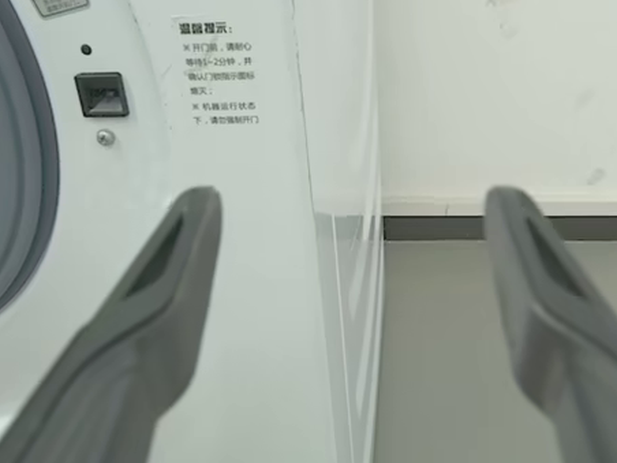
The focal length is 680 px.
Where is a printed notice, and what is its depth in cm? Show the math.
Position in the image: (221, 85)
Endpoints: (216, 21), (220, 127)
Apparent size = sqrt((220 - 216)^2 + (127 - 21)^2) = 106 px
Physical size: about 4.6 cm
Depth = focal length * physical size / apparent size = 680 * 4.6 / 106 = 29.5 cm
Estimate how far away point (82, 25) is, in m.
0.303
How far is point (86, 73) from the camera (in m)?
0.314
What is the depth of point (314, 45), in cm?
31.5
